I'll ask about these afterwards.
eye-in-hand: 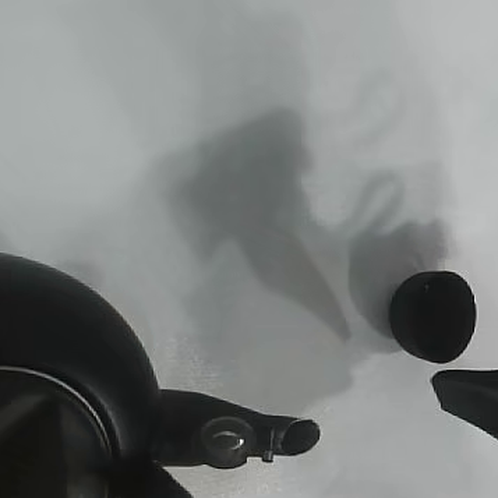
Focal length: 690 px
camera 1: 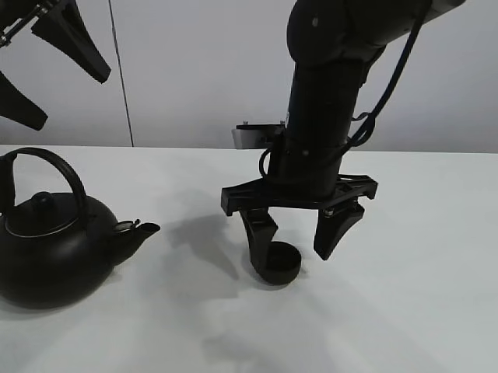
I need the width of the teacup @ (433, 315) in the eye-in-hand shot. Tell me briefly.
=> About 49 millimetres across.
